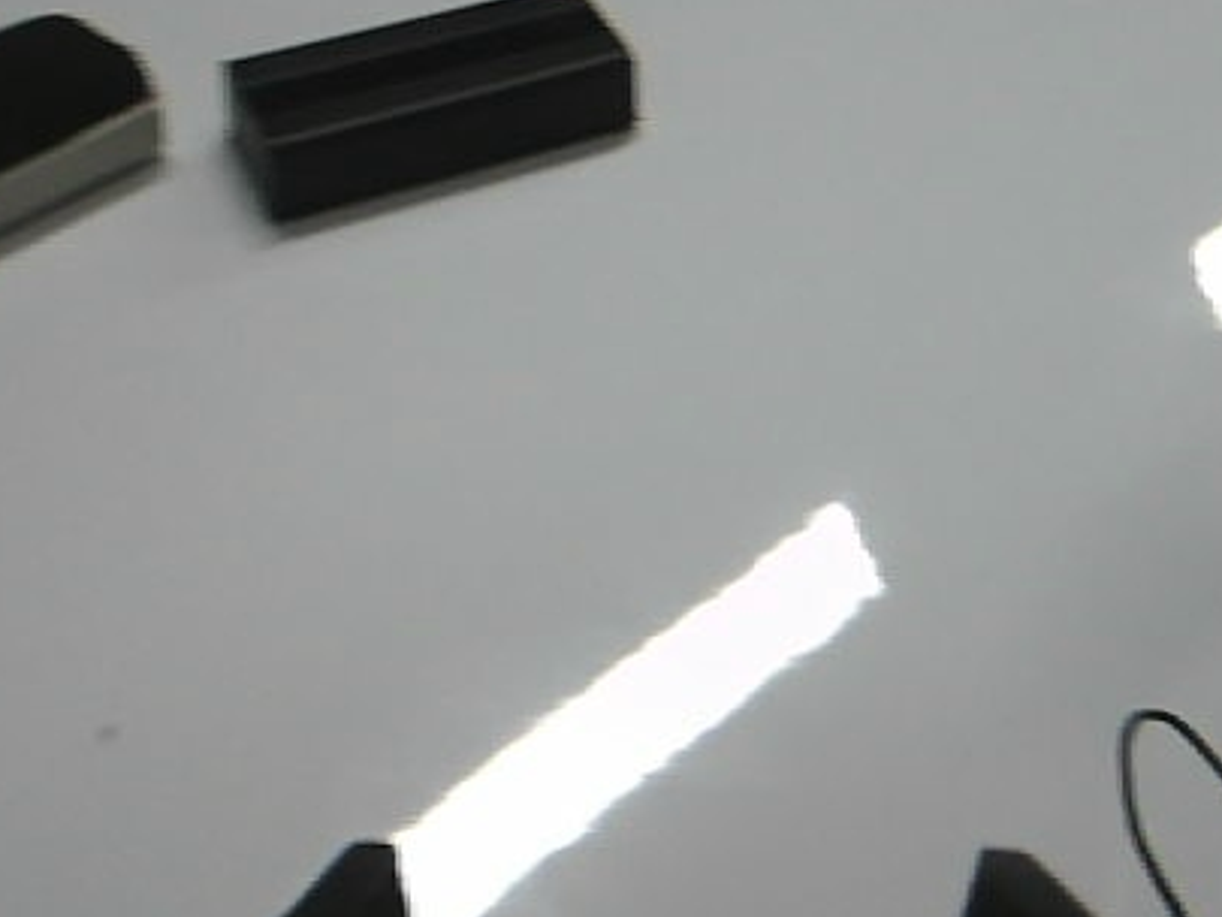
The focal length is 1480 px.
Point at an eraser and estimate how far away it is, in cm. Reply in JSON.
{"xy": [351, 119], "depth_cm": 45.3}
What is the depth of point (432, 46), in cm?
47.6
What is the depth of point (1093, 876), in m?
0.340
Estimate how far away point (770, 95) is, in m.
0.512
